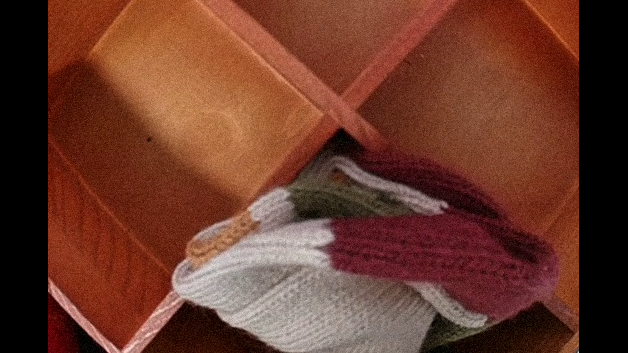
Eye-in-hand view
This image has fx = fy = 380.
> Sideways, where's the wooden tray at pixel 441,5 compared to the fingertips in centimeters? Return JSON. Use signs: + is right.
{"right_cm": 1.5}
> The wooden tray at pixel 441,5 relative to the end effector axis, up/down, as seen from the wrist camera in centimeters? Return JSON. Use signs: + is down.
{"down_cm": -8.0}
